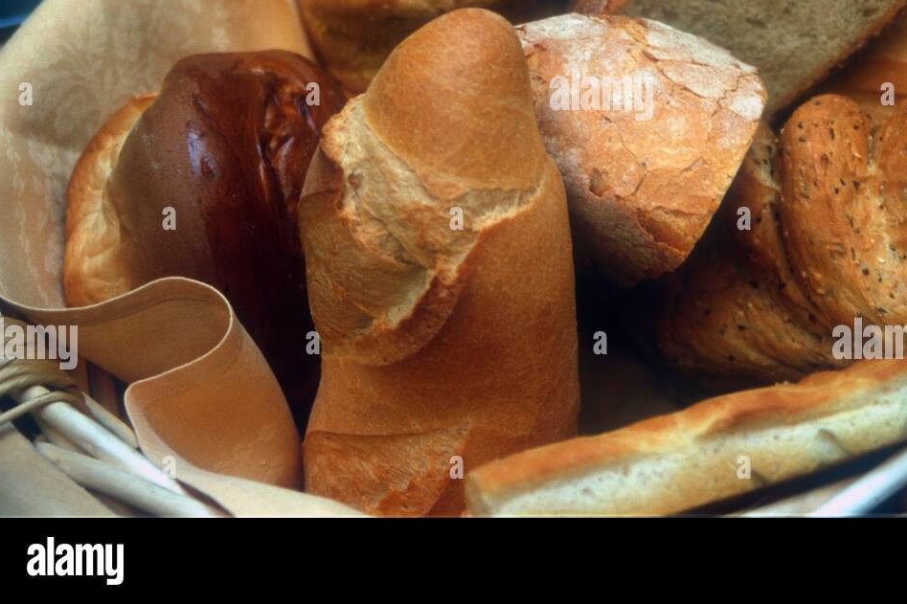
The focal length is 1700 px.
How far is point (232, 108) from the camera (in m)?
0.532
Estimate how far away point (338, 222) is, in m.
0.478
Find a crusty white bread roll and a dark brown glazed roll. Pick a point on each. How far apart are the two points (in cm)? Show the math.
Crusty white bread roll: at (736, 442), depth: about 45.1 cm
Dark brown glazed roll: at (210, 196), depth: about 51.5 cm
Offset in the image plane: about 16.7 cm
Depth offset = 51.5 - 45.1 = 6.4 cm
Total distance = sqrt(offset in the image plane^2 + depth offset^2) = sqrt(16.7^2 + 6.4^2) = 17.9 cm
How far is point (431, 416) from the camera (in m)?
0.501
